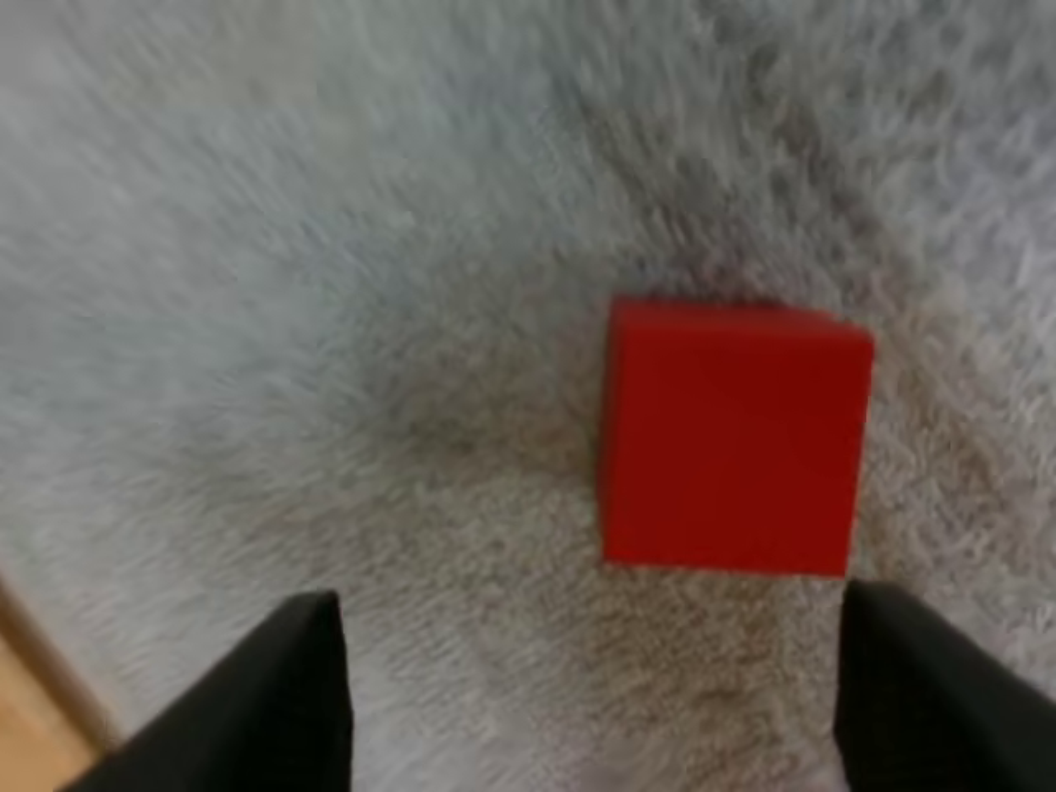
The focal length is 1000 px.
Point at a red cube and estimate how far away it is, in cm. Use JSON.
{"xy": [735, 405], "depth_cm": 15.3}
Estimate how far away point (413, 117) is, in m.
0.18
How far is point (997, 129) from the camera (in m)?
0.18
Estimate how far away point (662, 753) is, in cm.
20.5
